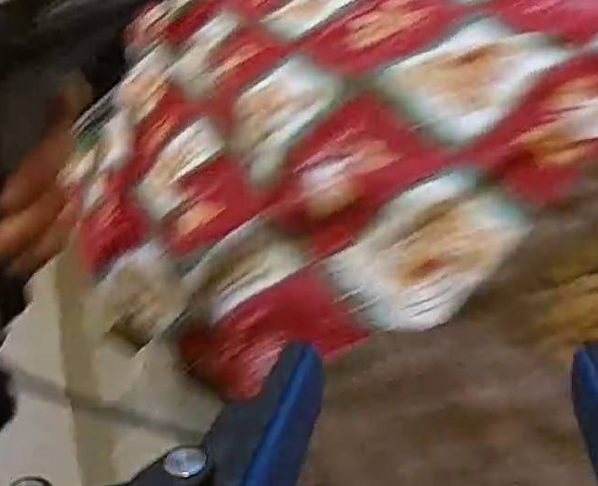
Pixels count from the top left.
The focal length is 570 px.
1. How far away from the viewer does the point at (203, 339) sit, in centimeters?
31 centimeters
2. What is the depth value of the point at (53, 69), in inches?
7 inches
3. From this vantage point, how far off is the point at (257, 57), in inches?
16 inches
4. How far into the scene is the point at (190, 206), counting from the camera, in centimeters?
37 centimeters
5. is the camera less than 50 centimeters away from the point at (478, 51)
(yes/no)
Yes
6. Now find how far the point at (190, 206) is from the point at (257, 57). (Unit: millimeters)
133 millimeters
